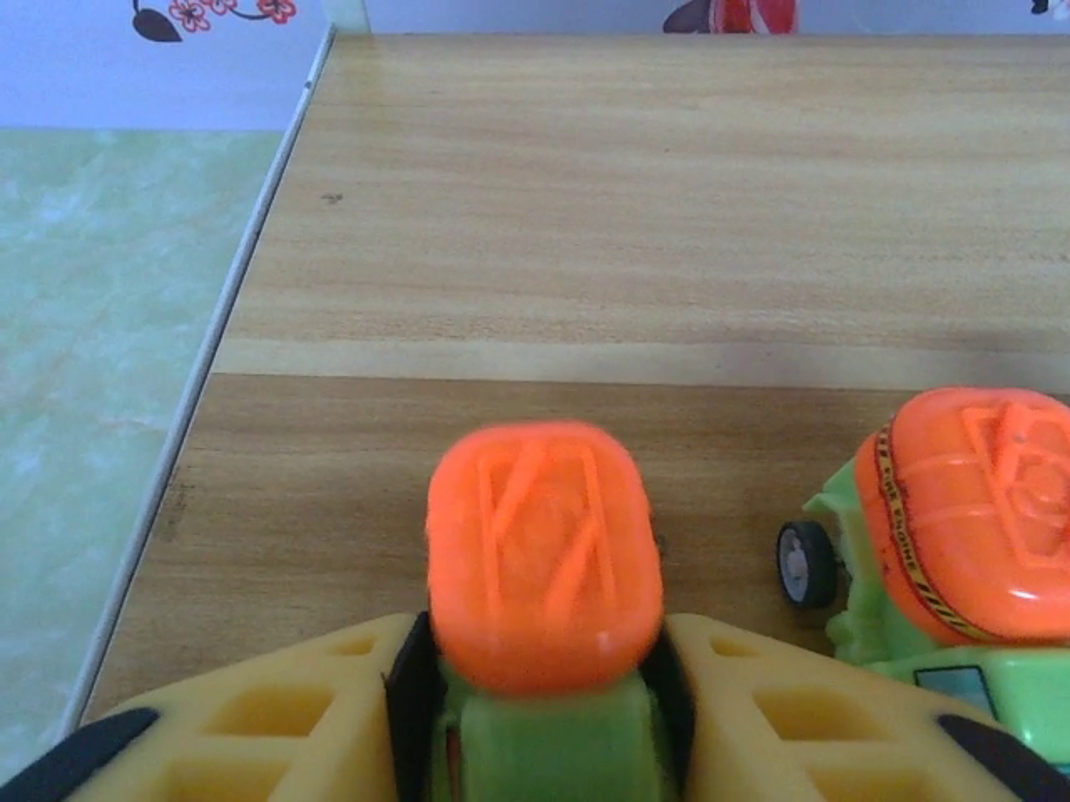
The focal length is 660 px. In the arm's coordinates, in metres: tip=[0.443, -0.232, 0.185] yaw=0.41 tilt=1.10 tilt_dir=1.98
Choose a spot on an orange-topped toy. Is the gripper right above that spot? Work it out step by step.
Orange-topped toy: at (539, 560)
Where the gripper would land: (542, 605)
Offset right in the picture: about -0.001 m
Offset up in the picture: about -0.004 m
Picture right, in the arm's axes = (cos(yaw), sin(yaw)) = (cos(0.41), sin(0.41)) = (0.917, 0.399)
Picture up, in the arm's axes = (-sin(yaw), cos(yaw)) = (-0.399, 0.917)
Move = offset right * picture right + offset up * picture up = -0.001 * (0.917, 0.399) + (-0.004) * (-0.399, 0.917) = (0.001, -0.004) m
New position = tip + move = (0.443, -0.232) + (0.001, -0.004) = (0.444, -0.236) m
Length of the move = sqrt(0.001^2 + (-0.004)^2) = 0.004 m
Lined up (within 0.02 m)? 0.004 < 0.02, so yes
